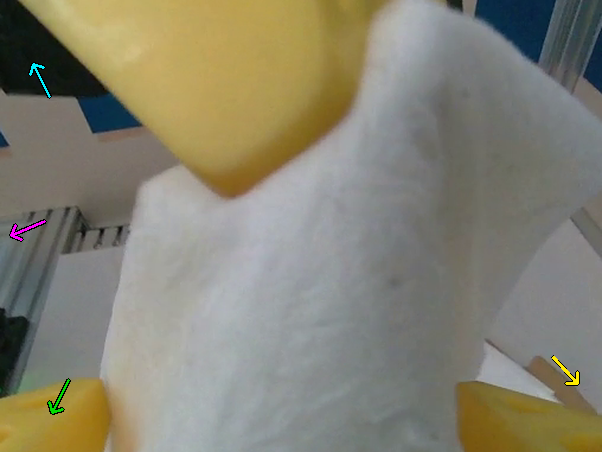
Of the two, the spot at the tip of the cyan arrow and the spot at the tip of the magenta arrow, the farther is the spot at the tip of the magenta arrow.
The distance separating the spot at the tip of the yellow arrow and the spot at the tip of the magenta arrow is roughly 76.7 cm.
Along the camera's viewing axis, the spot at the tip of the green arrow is 7.2 cm out.
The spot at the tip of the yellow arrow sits 46.9 cm from the camera.
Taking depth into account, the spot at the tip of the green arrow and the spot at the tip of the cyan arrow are 15.9 cm apart.
